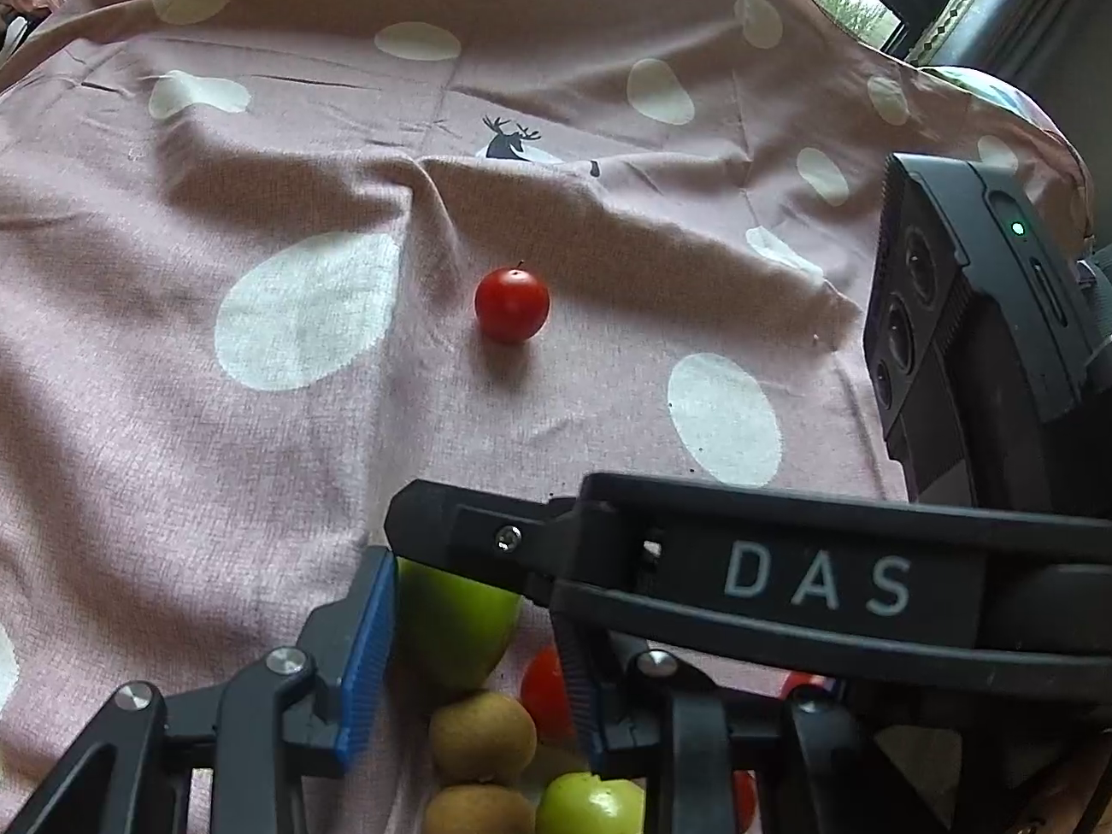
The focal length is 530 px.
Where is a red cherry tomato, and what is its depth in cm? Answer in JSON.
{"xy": [511, 296], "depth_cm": 18.2}
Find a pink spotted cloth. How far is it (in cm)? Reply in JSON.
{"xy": [121, 388], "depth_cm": 13.3}
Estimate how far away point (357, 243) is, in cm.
16.6
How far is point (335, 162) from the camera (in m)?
0.17
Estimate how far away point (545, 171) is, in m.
0.21
